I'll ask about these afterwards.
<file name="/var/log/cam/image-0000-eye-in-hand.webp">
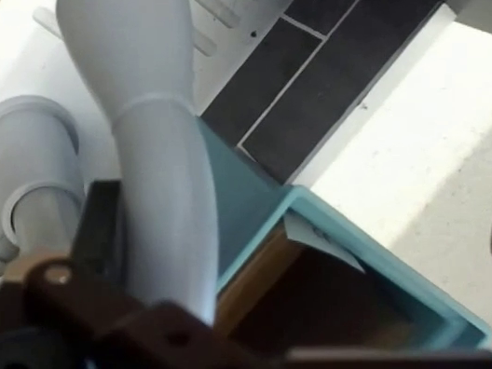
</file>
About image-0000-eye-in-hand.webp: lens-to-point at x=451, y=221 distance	136.6 cm.
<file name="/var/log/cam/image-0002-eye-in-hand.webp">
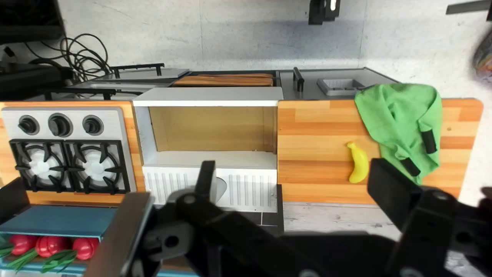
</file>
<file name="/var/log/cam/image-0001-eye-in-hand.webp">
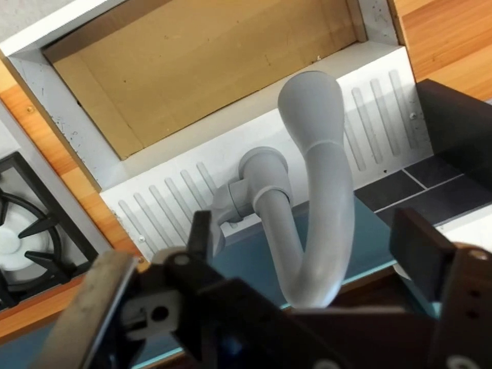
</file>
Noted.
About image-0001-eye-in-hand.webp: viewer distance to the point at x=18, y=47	33.3 cm.
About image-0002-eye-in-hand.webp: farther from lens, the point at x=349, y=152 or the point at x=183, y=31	The point at x=183, y=31.
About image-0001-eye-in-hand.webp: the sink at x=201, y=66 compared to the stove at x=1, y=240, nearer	The stove.
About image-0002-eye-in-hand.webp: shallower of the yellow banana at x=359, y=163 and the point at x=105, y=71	The yellow banana at x=359, y=163.
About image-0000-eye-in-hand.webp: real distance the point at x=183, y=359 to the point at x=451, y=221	134.1 cm.
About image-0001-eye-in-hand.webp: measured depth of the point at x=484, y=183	31.6 cm.
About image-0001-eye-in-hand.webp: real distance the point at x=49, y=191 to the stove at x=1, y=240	6.9 cm.
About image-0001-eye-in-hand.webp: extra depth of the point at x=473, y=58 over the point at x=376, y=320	24.4 cm.
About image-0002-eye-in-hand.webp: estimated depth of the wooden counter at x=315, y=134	58.8 cm.
